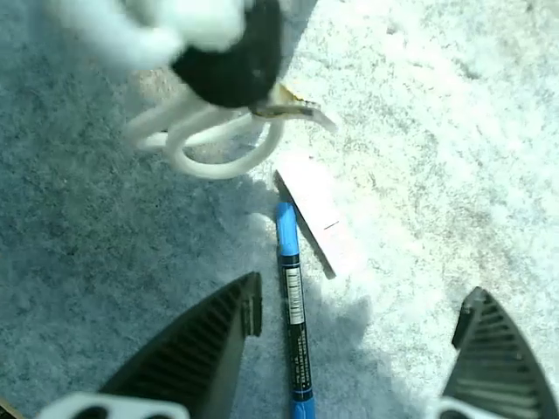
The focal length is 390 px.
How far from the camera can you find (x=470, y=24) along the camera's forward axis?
190mm

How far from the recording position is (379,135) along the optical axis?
0.194 metres

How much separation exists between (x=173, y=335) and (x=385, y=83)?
0.501 feet

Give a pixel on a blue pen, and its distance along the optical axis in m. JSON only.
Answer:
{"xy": [292, 305], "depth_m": 0.193}

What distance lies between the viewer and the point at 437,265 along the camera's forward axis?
0.659 ft

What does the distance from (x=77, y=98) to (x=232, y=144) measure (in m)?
0.077

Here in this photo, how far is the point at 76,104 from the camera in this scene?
190 mm

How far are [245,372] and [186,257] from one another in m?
0.067

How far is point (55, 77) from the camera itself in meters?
0.188

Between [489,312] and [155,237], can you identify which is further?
[155,237]

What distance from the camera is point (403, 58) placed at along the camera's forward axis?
0.191m

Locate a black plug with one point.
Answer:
[231,65]

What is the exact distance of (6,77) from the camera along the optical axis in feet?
0.615

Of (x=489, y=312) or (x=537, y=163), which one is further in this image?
(x=537, y=163)

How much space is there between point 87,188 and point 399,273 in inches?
6.34

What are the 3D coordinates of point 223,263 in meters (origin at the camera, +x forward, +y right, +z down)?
(0.199, -0.033, 0.027)

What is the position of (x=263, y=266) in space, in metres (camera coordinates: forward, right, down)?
(0.200, -0.013, 0.029)

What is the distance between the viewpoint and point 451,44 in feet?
0.625

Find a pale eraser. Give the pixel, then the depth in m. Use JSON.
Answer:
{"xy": [318, 215], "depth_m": 0.183}
